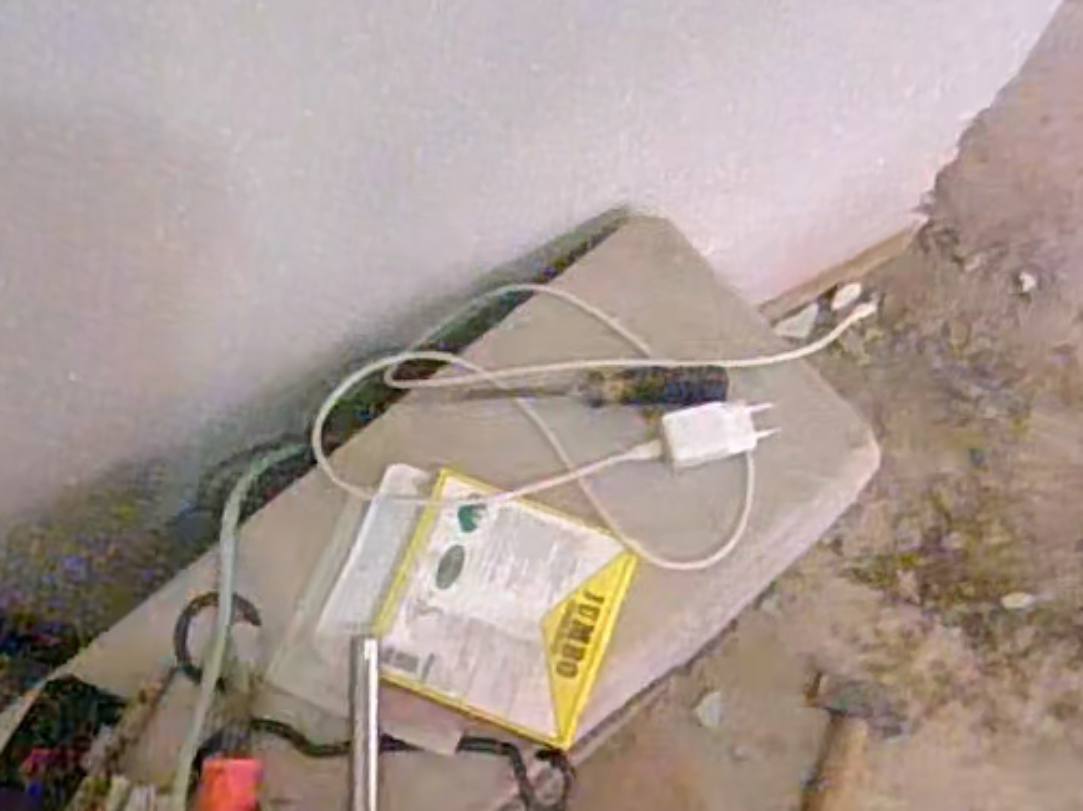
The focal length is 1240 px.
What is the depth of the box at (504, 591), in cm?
77.0
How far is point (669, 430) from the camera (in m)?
0.808
